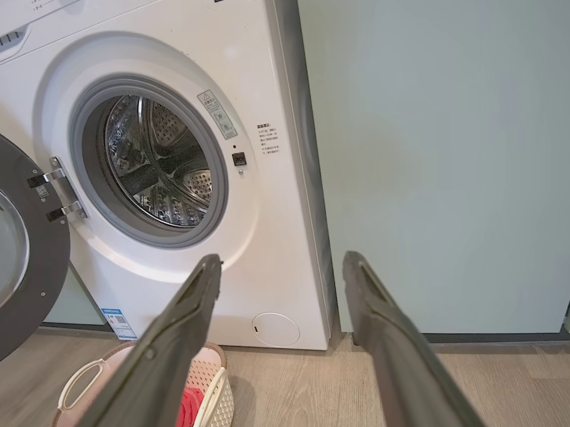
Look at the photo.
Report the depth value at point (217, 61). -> Looks like 44 cm.
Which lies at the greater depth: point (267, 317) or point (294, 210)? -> Point (267, 317).
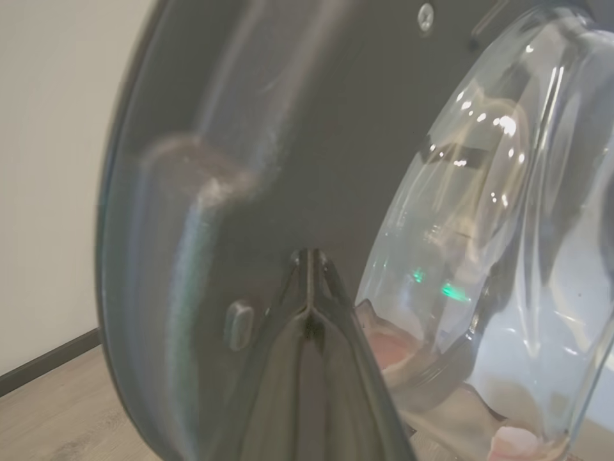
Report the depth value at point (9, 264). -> Looks like 65 cm.
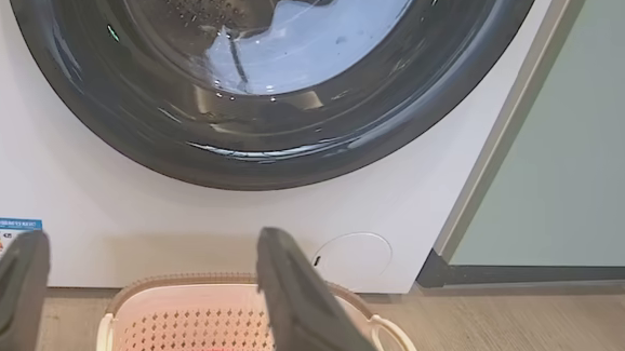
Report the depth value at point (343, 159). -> Looks like 61 cm.
